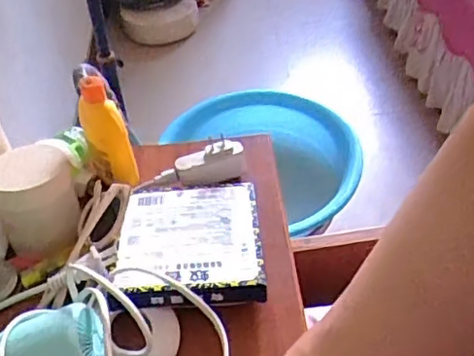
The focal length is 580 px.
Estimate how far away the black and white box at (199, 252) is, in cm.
55.3
